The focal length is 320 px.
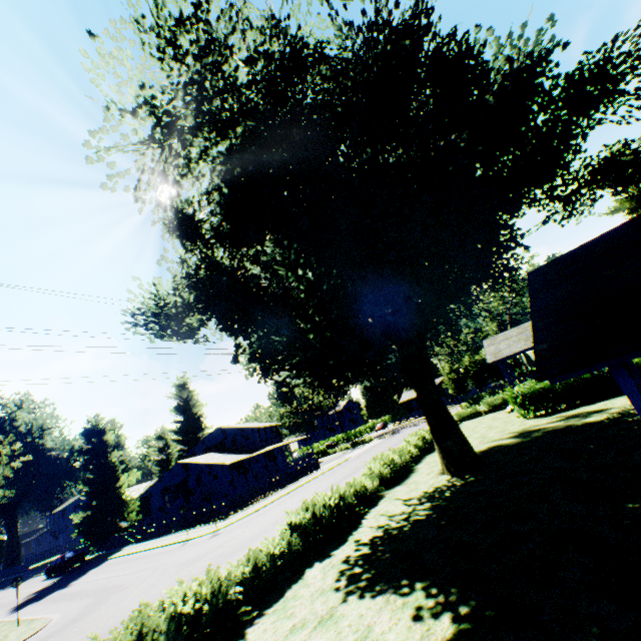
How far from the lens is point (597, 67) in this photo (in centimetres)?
1398

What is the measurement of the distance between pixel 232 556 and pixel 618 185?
26.4 meters

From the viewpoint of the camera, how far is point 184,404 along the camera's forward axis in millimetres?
67188

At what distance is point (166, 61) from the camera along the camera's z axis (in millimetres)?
12930

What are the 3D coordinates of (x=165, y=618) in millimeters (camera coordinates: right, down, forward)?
(-3881, 7474, 8039)

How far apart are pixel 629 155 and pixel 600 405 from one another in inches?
527

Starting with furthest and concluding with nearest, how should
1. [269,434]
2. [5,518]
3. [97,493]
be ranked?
[5,518]
[269,434]
[97,493]

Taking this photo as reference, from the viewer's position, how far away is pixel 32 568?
52.7m

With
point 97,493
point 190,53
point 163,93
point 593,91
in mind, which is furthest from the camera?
point 97,493

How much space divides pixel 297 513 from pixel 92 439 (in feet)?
130

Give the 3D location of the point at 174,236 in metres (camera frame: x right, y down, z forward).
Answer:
(-5.97, -3.42, 13.12)

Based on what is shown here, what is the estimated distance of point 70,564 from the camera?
1277 inches

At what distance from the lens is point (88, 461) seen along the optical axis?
3941 cm

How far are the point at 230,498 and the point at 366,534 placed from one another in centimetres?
3081

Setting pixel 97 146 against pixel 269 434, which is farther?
pixel 269 434

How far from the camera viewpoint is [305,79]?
13.0 meters

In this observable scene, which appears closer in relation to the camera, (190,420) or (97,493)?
(97,493)

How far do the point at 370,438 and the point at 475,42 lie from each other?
50918mm

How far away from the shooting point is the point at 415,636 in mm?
5855

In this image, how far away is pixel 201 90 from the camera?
9570mm

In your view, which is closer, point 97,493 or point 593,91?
point 593,91

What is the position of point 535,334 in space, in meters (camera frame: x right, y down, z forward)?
(3.26, 0.21, 4.87)

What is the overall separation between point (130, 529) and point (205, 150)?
48.5 meters
